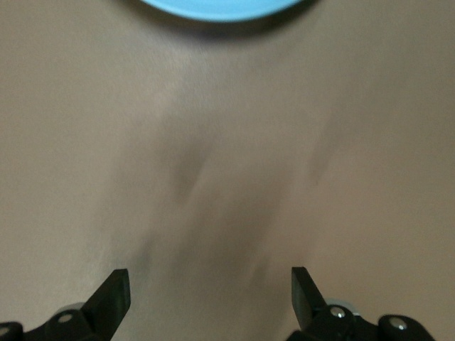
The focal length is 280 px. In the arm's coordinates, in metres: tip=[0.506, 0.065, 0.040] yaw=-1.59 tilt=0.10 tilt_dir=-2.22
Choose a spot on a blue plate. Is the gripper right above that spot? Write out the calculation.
Blue plate: at (218, 11)
Spot straight below the gripper: (209, 238)
Offset right in the picture ≈ 0.009 m
Offset up in the picture ≈ 0.156 m
Picture right, in the arm's axes = (cos(yaw), sin(yaw)) = (cos(-1.59), sin(-1.59)) = (-0.019, -1.000)
Picture up, in the arm's axes = (-sin(yaw), cos(yaw)) = (1.000, -0.019)
Move = offset right * picture right + offset up * picture up = 0.009 * (-0.019, -1.000) + 0.156 * (1.000, -0.019) = (0.156, -0.012) m
New position = tip + move = (0.506, 0.065) + (0.156, -0.012) = (0.662, 0.053) m
Length of the move = sqrt(0.156^2 + (-0.012)^2) = 0.156 m
Lined up (within 0.02 m)? 0.156 >= 0.02, so no
